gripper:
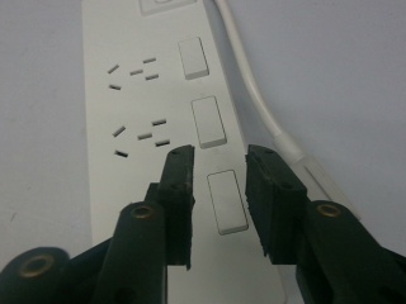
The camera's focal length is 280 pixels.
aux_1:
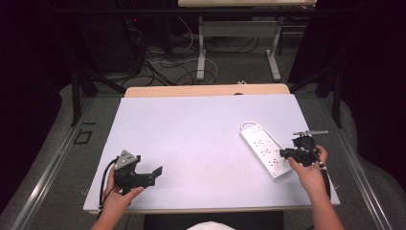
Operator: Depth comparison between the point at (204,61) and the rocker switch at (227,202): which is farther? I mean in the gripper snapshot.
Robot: The point at (204,61).
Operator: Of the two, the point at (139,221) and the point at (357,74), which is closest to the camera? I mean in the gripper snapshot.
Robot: The point at (139,221).
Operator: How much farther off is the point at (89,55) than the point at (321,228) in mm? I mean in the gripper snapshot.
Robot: 111 millimeters.
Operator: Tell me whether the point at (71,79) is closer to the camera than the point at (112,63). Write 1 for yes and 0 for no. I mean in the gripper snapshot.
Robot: 0
